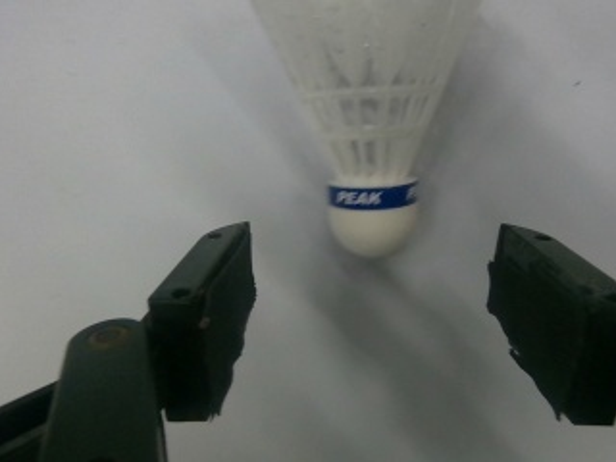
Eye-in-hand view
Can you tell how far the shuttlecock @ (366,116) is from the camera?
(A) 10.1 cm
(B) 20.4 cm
A
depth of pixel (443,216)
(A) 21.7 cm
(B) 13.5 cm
B
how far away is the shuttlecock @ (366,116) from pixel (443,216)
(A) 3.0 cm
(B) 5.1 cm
B
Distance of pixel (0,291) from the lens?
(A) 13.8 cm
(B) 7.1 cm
A
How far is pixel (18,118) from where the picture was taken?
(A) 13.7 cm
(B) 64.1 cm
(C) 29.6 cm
A
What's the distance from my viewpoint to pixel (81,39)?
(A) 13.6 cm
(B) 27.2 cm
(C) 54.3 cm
A
